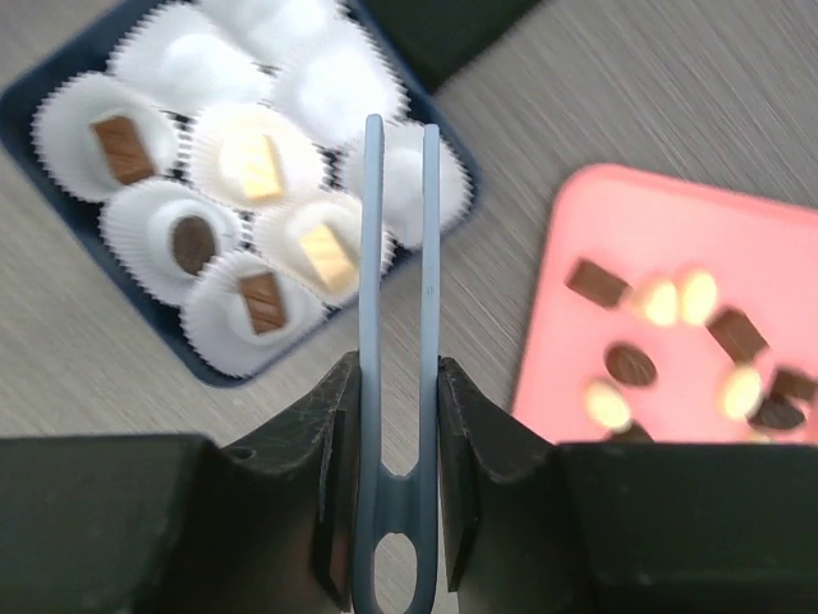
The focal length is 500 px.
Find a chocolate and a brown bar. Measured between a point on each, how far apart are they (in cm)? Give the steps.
Chocolate: at (129, 163), depth ≈ 27.9 cm
Brown bar: at (260, 288), depth ≈ 29.1 cm
Offset across the image ≈ 9.9 cm
Depth offset = 29.1 - 27.9 = 1.2 cm
Total distance = √(offset across the image² + depth offset²) = √(9.9² + 1.2²) = 10.0 cm
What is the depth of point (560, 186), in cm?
31.8
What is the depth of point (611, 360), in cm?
32.3
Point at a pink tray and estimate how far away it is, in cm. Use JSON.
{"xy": [643, 224], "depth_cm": 32.2}
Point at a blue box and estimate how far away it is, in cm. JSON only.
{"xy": [86, 51], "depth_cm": 24.6}
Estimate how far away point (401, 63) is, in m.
0.259
